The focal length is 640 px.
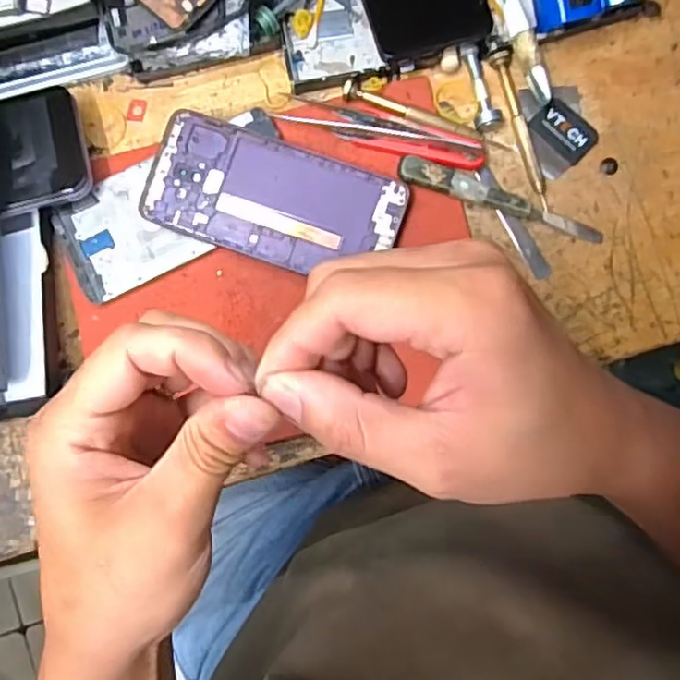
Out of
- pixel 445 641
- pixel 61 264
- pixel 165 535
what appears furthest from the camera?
pixel 61 264

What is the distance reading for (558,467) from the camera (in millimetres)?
206

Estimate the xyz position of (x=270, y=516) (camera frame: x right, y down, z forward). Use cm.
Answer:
(-6.3, 15.8, 57.5)

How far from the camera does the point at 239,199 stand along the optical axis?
0.399 meters

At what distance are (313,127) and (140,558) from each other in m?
0.290

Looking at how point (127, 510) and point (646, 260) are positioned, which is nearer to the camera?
point (127, 510)

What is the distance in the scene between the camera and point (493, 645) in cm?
31.3

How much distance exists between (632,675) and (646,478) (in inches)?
4.09

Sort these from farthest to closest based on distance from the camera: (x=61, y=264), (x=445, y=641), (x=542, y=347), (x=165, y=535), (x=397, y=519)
(x=397, y=519) → (x=61, y=264) → (x=445, y=641) → (x=165, y=535) → (x=542, y=347)

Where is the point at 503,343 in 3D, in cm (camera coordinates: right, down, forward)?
(4.8, 0.1, 18.8)

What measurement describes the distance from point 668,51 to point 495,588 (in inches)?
13.67

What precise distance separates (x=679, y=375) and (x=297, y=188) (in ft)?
1.986

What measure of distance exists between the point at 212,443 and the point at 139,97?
0.295 meters

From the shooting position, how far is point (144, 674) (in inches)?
10.02

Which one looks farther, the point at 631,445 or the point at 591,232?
the point at 591,232

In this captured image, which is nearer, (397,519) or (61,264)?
(61,264)

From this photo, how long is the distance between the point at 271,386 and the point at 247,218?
21.2 centimetres

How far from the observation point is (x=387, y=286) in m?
0.191

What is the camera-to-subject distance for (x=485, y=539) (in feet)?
1.328

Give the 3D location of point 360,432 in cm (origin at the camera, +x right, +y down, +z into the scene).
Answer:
(0.7, 2.9, 20.3)

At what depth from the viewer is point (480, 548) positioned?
39.4cm

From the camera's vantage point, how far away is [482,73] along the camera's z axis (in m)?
0.410

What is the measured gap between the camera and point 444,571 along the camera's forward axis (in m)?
0.371
